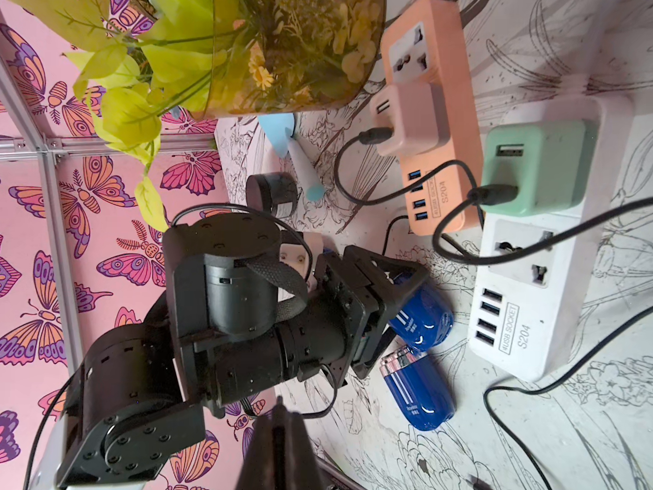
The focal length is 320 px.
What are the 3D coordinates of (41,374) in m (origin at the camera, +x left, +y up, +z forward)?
(0.594, -0.252, 0.570)

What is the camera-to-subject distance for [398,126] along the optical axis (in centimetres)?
21.6

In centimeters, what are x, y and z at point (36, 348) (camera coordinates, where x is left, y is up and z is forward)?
(61.0, -20.2, 57.5)

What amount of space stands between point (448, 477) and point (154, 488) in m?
0.641

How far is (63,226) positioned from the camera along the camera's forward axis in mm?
635

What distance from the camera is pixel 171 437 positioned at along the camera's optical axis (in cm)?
17.6

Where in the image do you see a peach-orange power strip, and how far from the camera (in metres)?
(452, 49), 0.246 metres

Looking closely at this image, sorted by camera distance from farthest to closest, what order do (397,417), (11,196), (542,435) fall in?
1. (11,196)
2. (397,417)
3. (542,435)

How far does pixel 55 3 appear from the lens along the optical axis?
229 mm

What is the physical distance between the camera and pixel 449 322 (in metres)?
0.285

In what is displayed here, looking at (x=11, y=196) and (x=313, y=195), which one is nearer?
(x=313, y=195)

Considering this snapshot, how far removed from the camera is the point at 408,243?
32.7cm

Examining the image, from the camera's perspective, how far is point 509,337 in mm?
230

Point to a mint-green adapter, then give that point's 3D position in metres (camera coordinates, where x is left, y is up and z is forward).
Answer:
(536, 166), at (-0.091, 0.032, 0.159)

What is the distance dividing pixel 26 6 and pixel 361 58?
0.279 m

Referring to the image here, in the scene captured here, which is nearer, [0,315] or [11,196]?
[0,315]

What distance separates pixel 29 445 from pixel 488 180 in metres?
0.863

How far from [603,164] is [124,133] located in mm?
281

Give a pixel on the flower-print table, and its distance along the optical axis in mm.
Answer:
(626, 429), 217 mm

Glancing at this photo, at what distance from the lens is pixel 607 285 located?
21.2 centimetres

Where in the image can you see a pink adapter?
(410, 118)

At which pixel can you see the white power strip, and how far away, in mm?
(536, 312), 214 mm
